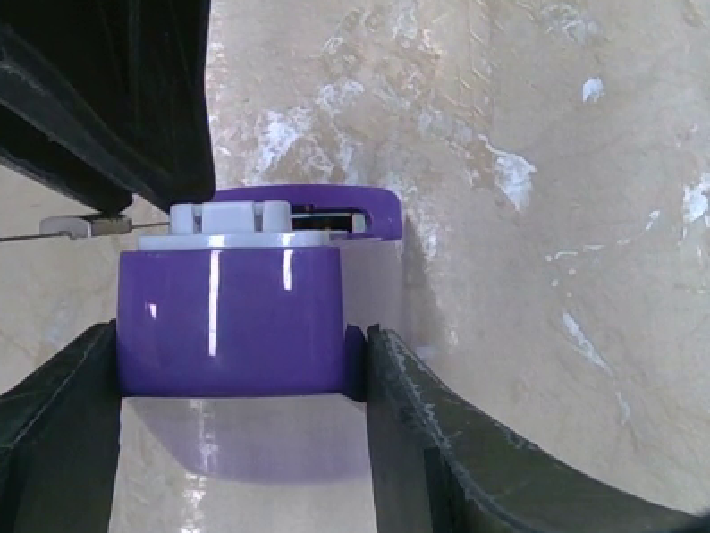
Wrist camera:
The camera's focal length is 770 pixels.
- Tell me the distance from the viewpoint to the point at [86, 9]. Use centimetres. Number only.
= 13.1
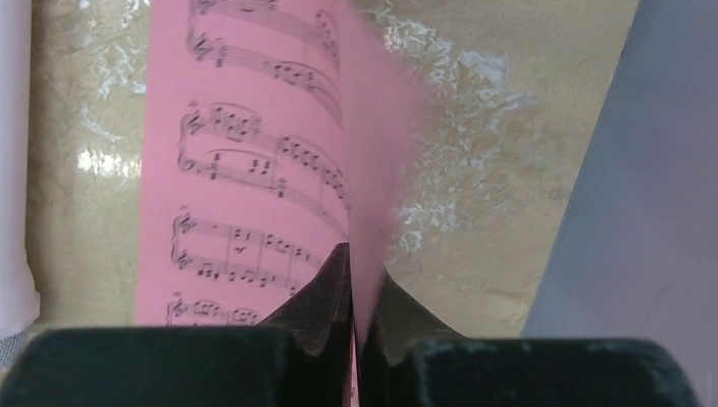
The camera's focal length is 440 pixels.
- Tell me the distance from the viewpoint to the point at [667, 134]. Use centimetres. Number only.
= 20.0
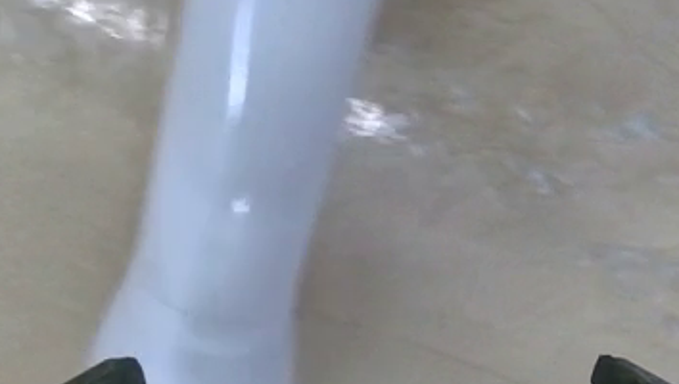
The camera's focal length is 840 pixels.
- Tell me the distance from the viewpoint to the point at [369, 18]. Use centimetres. Number only.
= 14.7
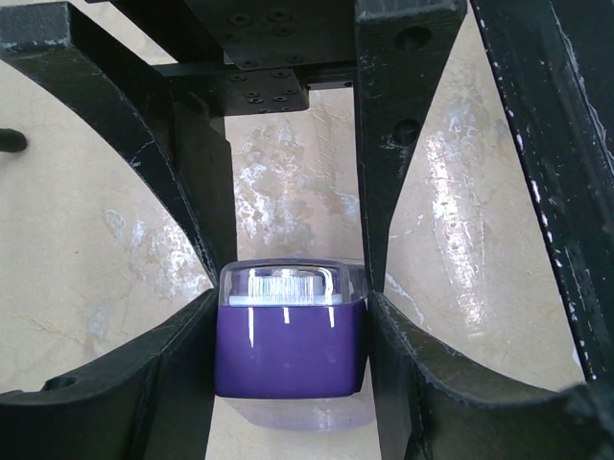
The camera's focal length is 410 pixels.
- Tell me the distance from the viewpoint to the point at [364, 174]. Use centimetres. Number only.
= 12.7
